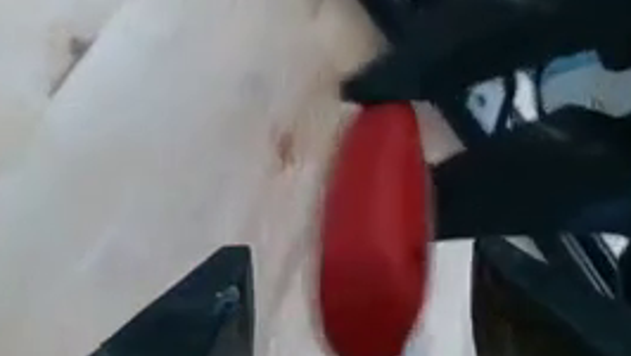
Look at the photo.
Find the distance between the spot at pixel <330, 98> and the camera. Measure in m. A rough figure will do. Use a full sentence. Along the camera's viewing axis, the spot at pixel <330, 98> is 0.41 m out.
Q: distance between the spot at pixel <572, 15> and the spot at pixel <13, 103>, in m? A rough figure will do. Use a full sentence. Measured in 3D, the distance from the spot at pixel <572, 15> to the spot at pixel <13, 103> is 0.18 m.
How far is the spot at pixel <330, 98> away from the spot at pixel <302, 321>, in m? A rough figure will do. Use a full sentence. From the spot at pixel <330, 98> to the spot at pixel <302, 321> it is 0.13 m.
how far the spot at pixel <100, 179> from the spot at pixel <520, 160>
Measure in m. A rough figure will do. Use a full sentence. A string stretched from the spot at pixel <100, 179> to the spot at pixel <520, 160> would measure 0.16 m.
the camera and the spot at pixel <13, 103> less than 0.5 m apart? yes
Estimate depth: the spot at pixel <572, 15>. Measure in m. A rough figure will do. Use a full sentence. Along the camera's viewing axis, the spot at pixel <572, 15> is 0.14 m out.
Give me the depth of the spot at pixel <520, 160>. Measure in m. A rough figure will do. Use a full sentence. Relative to the camera, the spot at pixel <520, 160> sits at a depth of 0.16 m.
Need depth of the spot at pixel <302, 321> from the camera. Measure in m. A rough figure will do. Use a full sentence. The estimated depth of the spot at pixel <302, 321> from the camera is 0.33 m.
